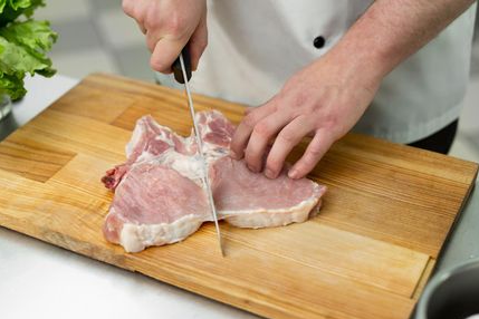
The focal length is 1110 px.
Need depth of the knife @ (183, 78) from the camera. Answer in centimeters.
105.5 cm
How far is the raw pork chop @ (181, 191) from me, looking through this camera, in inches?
40.5 in
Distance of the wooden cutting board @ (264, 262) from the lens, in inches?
38.3 in
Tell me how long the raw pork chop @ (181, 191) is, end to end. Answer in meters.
0.205 m
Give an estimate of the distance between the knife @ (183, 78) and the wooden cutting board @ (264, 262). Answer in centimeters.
20.3 cm
